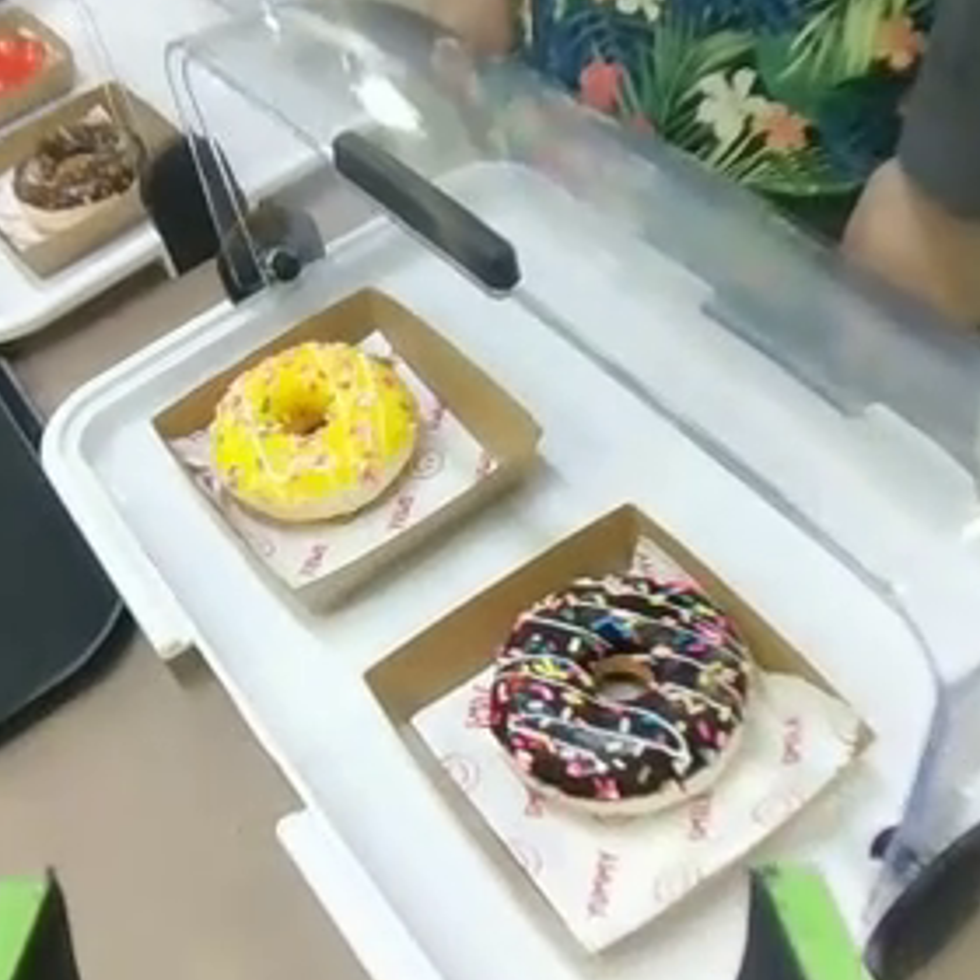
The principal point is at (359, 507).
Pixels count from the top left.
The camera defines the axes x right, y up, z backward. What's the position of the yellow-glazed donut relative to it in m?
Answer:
(-0.021, 0.036, -0.582)
